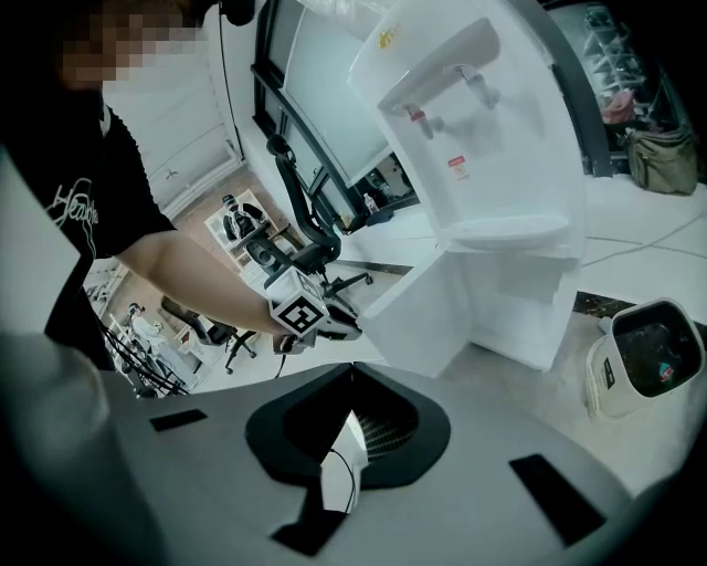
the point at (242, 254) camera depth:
2716 mm
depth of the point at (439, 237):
357 mm
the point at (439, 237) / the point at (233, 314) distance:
434 mm
